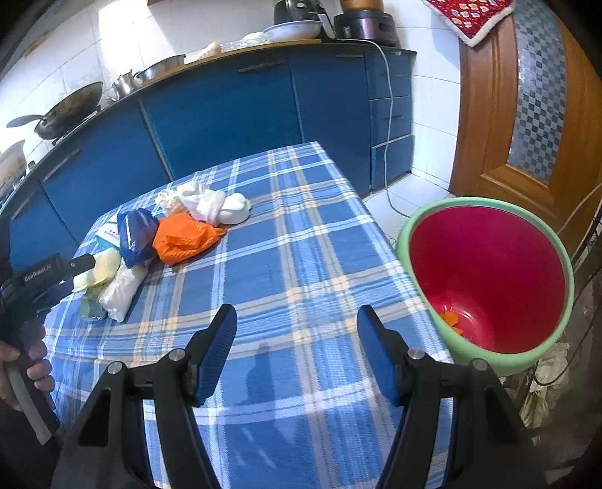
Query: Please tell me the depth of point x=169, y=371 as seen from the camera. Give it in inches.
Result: 2.5in
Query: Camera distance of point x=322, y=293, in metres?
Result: 0.177m
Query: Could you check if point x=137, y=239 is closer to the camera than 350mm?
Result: Yes
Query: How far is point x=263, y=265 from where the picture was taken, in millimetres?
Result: 210mm
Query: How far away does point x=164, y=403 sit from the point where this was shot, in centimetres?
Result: 4.9cm
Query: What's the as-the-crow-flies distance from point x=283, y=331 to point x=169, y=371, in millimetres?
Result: 104mm
